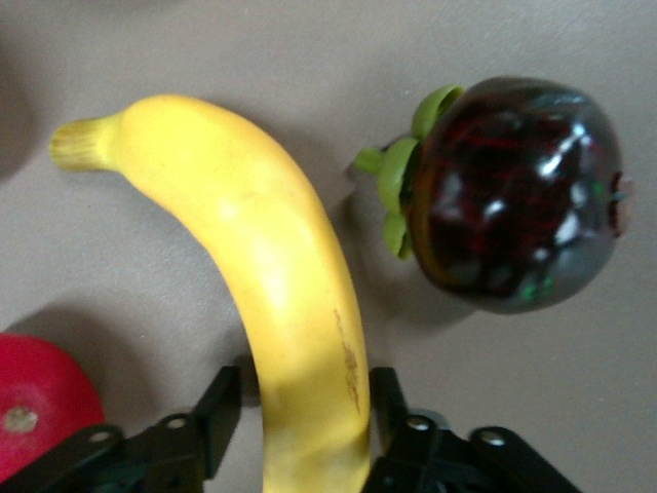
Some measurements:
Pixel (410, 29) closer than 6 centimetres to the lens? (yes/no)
No
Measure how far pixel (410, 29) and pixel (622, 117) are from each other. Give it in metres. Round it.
0.08 metres
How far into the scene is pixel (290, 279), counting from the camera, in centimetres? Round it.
11 centimetres
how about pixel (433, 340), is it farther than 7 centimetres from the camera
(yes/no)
Yes
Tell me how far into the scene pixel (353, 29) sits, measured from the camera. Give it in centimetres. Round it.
14 centimetres
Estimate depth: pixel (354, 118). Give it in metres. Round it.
0.14 metres
